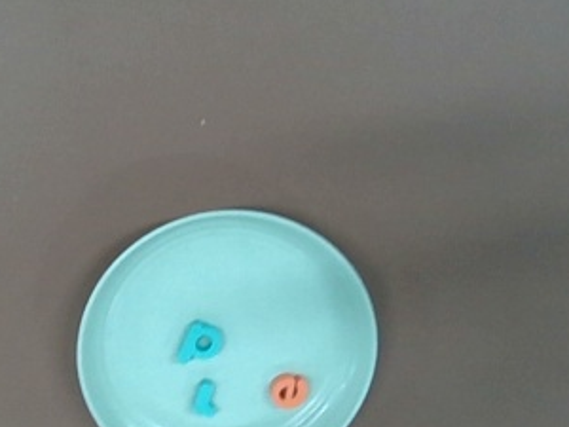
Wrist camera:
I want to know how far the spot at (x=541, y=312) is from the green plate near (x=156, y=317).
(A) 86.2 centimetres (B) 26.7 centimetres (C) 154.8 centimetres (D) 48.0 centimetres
B

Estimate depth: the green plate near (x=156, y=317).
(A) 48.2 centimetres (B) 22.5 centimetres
A

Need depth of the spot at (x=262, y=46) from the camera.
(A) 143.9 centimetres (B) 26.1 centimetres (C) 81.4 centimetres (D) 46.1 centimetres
D

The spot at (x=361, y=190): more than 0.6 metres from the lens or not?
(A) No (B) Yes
A

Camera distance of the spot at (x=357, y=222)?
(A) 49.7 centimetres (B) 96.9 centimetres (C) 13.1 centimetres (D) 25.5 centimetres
A

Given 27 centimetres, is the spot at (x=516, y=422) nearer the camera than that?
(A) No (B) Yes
A

